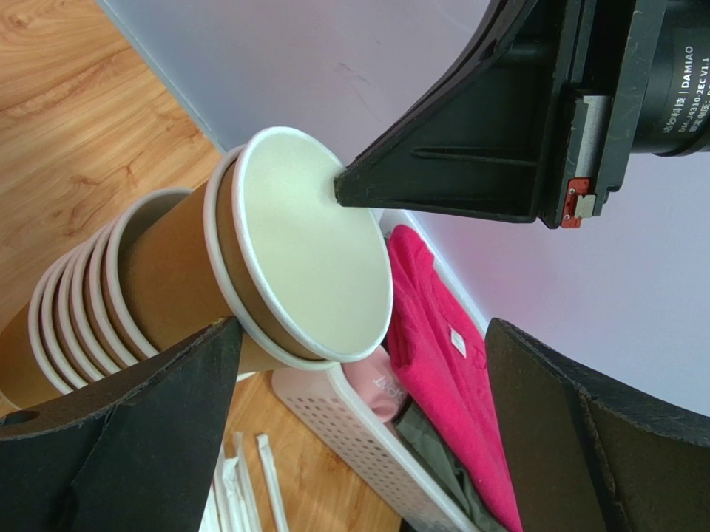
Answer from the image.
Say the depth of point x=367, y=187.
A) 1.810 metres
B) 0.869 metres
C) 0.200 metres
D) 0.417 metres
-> C)
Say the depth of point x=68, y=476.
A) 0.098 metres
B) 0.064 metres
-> B)
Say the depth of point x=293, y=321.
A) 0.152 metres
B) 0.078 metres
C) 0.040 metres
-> A)
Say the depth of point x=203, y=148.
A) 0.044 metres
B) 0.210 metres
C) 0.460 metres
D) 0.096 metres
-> C)
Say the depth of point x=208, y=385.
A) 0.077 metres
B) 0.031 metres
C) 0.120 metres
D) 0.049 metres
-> C)
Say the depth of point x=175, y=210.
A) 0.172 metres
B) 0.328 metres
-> A)
